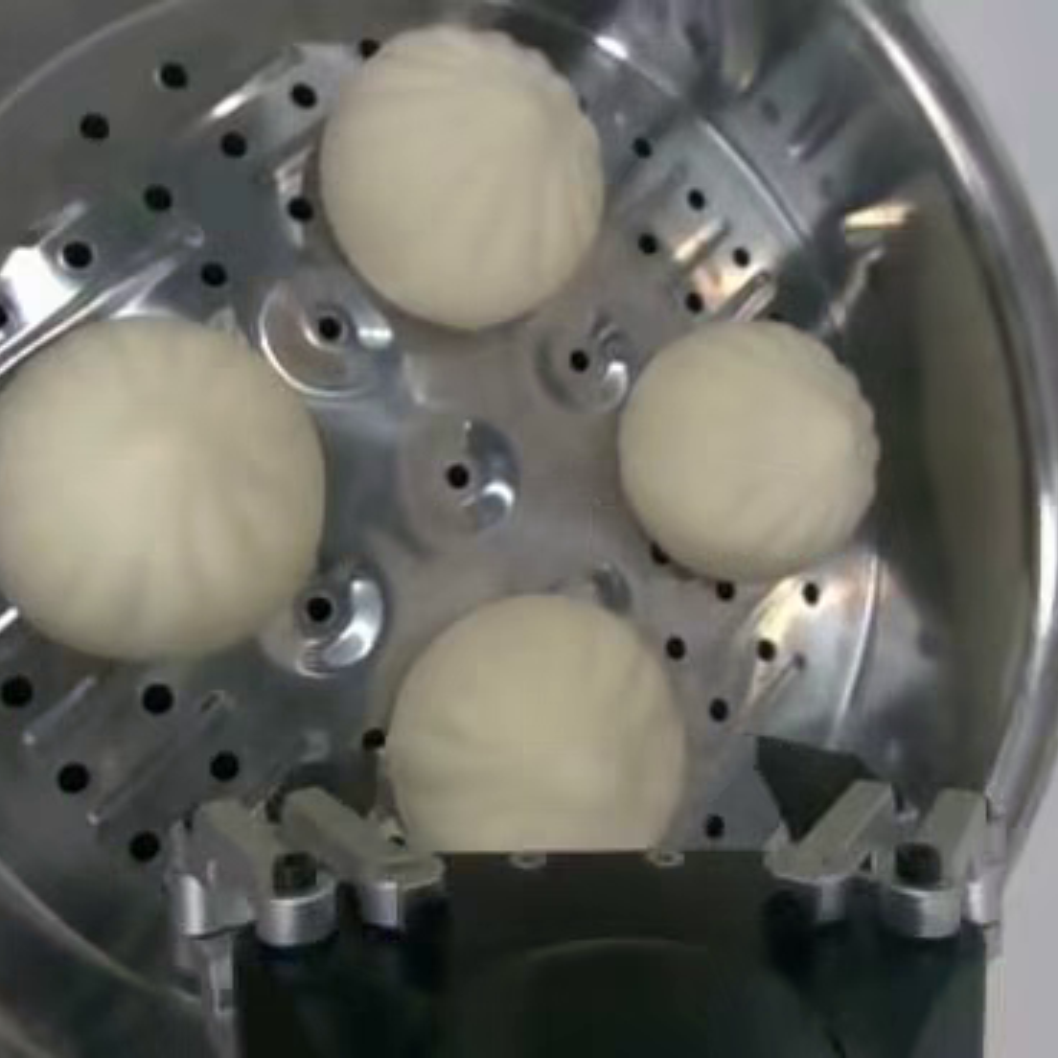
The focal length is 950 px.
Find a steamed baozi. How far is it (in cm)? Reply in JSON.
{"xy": [461, 176], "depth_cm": 22.1}
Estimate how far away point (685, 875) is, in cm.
15.9
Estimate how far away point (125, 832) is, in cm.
21.7
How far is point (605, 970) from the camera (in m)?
0.134
